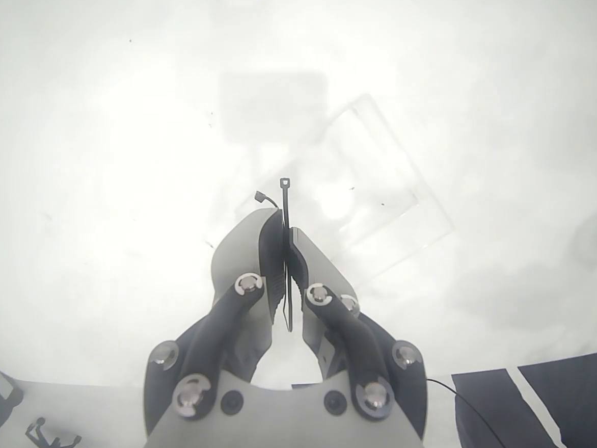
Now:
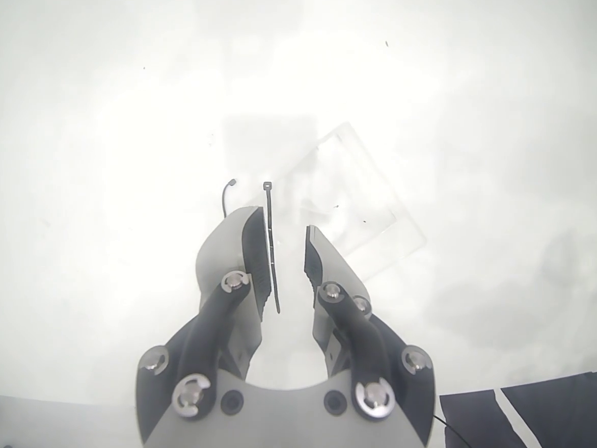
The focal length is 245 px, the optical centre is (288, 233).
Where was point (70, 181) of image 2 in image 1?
[65, 171]
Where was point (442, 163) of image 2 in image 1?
[473, 137]
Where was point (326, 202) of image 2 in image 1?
[341, 184]
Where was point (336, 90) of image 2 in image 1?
[352, 54]
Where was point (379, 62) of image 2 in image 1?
[403, 19]
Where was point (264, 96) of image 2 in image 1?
[269, 64]
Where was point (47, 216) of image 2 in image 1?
[46, 209]
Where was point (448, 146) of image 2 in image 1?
[480, 117]
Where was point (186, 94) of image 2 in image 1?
[180, 66]
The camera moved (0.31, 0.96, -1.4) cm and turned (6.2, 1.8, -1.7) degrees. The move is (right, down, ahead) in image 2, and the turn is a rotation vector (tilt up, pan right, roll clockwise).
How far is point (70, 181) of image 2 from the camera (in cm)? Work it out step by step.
Same point in image 1: (65, 171)
Lens distortion: too large to triangulate
Depth by eye ≈ 19.3 cm
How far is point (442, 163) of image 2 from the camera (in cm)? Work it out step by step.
Same point in image 1: (473, 137)
Lens distortion: too large to triangulate
Depth by eye ≈ 17.4 cm
